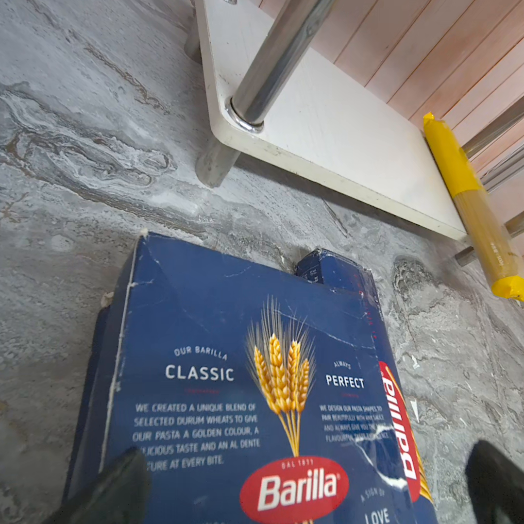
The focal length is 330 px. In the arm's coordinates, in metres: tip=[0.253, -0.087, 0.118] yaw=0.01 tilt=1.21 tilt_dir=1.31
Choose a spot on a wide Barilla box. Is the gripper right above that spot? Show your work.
Wide Barilla box: pixel (202, 378)
Where the gripper would land: (244, 481)
Error right in the picture ≈ -0.021 m
Error up in the picture ≈ 0.032 m
Picture right, in the arm's axes = (cos(yaw), sin(yaw)) = (cos(0.01), sin(0.01)) = (1.000, 0.010)
Picture up, in the arm's axes = (-sin(yaw), cos(yaw)) = (-0.010, 1.000)
Move = error right · picture right + error up · picture up = -0.021 · (1.000, 0.010) + 0.032 · (-0.010, 1.000) = (-0.021, 0.032) m
New position = tip + move = (0.253, -0.087) + (-0.021, 0.032) = (0.232, -0.055) m
Distance to move = √((-0.021)² + 0.032²) = 0.038 m
Lined up (within 0.02 m)? 0.038 ≥ 0.02, so no
